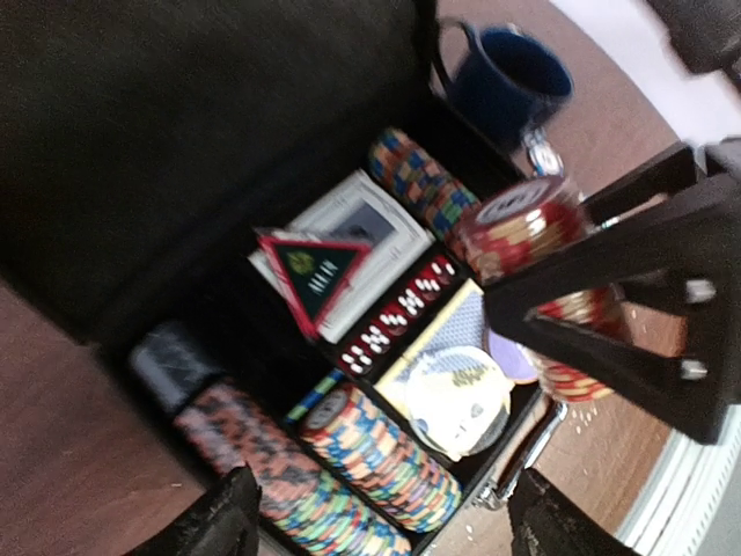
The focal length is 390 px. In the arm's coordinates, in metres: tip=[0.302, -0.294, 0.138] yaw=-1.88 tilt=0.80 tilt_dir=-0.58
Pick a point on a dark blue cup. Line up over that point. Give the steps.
Dark blue cup: at (511, 83)
Going straight down, the gripper lands at: (334, 457)
Offset right in the picture ≈ 0.101 m
Offset up in the picture ≈ 0.226 m
Picture right, in the arm's axes = (cos(yaw), sin(yaw)) = (cos(-1.88), sin(-1.88)) = (-0.304, -0.953)
Picture up, in the arm's axes = (-sin(yaw), cos(yaw)) = (0.953, -0.304)
Move = offset right · picture right + offset up · picture up = 0.101 · (-0.304, -0.953) + 0.226 · (0.953, -0.304) = (0.185, -0.165) m
Goal = tip + move = (0.302, -0.294) + (0.185, -0.165) = (0.487, -0.459) m
Length of the move = √(0.185² + (-0.165)²) = 0.248 m
Lined up to begin with (within 0.02 m)? 0.248 ≥ 0.02, so no
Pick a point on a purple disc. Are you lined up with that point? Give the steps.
Purple disc: at (515, 367)
Going straight down, the gripper lands at: (334, 457)
Offset right in the picture ≈ 0.107 m
Offset up in the picture ≈ 0.048 m
Picture right, in the arm's axes = (cos(yaw), sin(yaw)) = (cos(-1.88), sin(-1.88)) = (-0.304, -0.953)
Picture up, in the arm's axes = (-sin(yaw), cos(yaw)) = (0.953, -0.304)
Move = offset right · picture right + offset up · picture up = 0.107 · (-0.304, -0.953) + 0.048 · (0.953, -0.304) = (0.013, -0.117) m
Goal = tip + move = (0.302, -0.294) + (0.013, -0.117) = (0.315, -0.411) m
Length of the move = √(0.013² + (-0.117)²) = 0.118 m
Lined up (within 0.02 m)? 0.118 ≥ 0.02, so no
